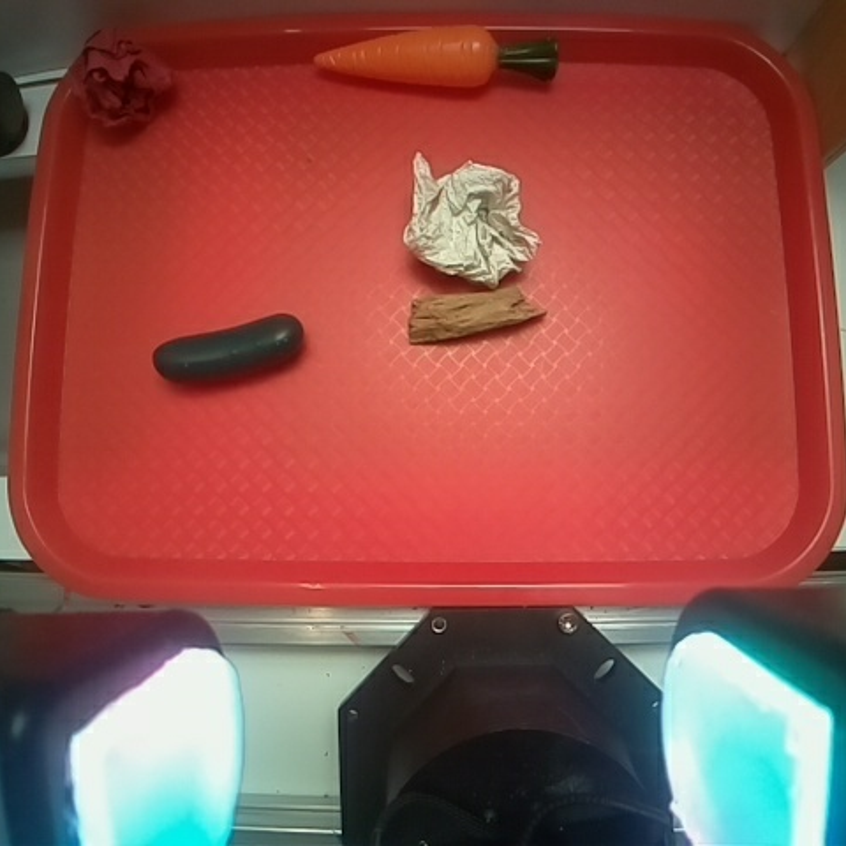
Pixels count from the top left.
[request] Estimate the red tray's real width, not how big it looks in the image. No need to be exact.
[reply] I'd estimate 26 centimetres.
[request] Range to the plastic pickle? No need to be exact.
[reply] Roughly 28 centimetres from the viewpoint.
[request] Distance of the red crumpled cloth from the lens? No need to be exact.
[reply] The camera is 28 centimetres from the red crumpled cloth.
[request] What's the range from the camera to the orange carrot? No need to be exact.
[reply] Around 29 centimetres.
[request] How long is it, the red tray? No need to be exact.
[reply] Somewhere around 41 centimetres.
